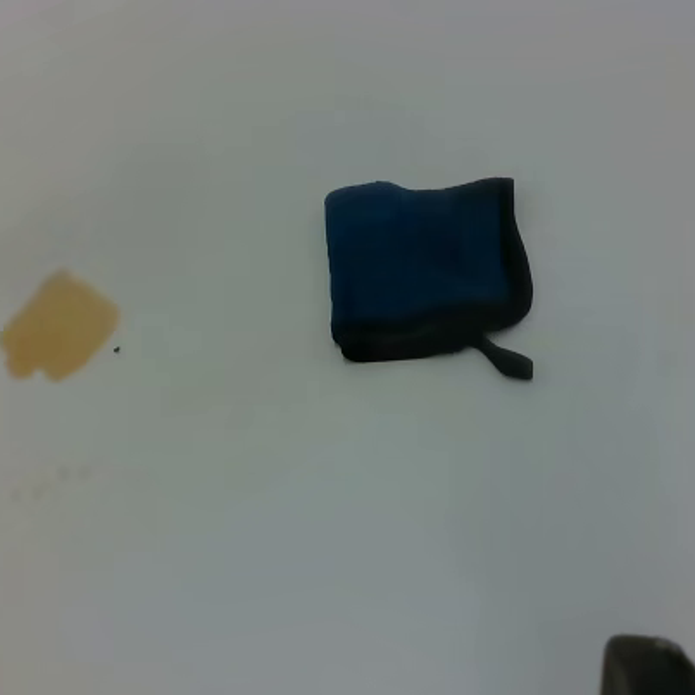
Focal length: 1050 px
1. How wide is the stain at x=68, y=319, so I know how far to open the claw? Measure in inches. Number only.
2.7
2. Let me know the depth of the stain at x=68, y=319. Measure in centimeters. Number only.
60.6
